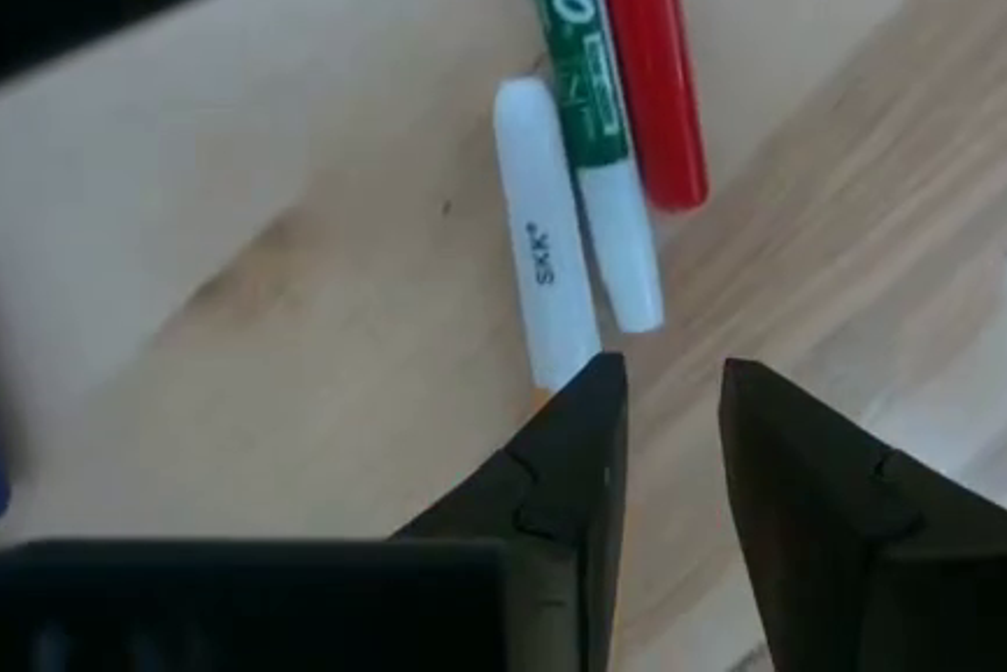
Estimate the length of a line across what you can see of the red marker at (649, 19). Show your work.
True size ≈ 1.0 cm
Opposite edges: (614, 25), (679, 15)
Size in the image = √((679 − 614)² + (25 − 15)²) = 66 px
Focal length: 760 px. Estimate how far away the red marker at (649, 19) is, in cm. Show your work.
Distance = focal length × true size / size in the image = 760 × 1.0 / 66 = 11.5 cm
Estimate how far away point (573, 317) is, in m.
0.126
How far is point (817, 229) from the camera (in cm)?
14.0
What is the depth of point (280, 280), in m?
0.124
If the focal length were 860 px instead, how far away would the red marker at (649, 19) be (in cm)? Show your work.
Distance = focal length × true size / size in the image = 860 × 1.0 / 66 = 13.0 cm
